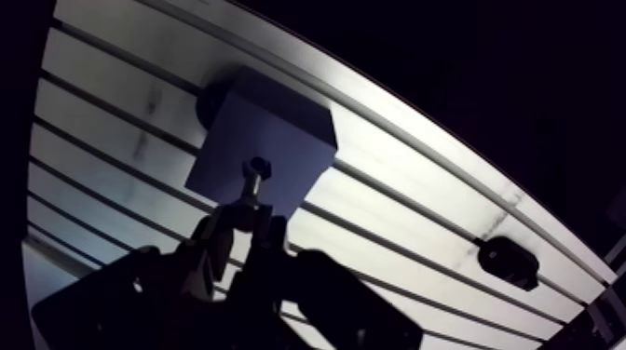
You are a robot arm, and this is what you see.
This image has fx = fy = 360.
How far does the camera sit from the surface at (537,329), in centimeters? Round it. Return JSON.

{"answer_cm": 46}

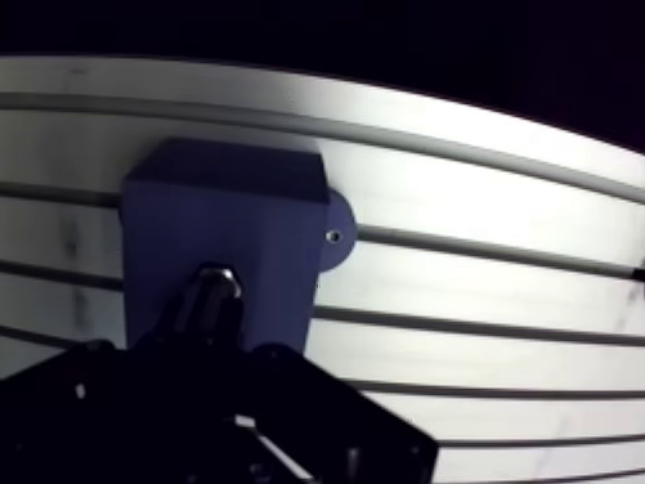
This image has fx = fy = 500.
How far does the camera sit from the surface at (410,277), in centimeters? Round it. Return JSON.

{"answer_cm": 26}

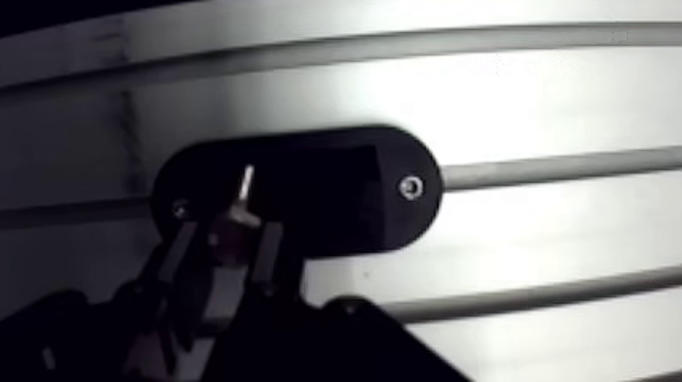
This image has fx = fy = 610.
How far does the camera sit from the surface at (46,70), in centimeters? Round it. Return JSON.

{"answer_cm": 22}

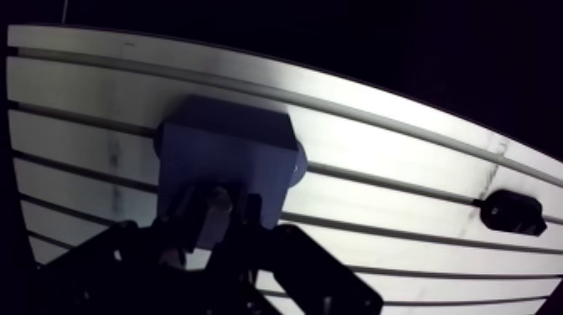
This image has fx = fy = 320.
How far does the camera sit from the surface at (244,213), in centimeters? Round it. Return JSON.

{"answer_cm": 15}

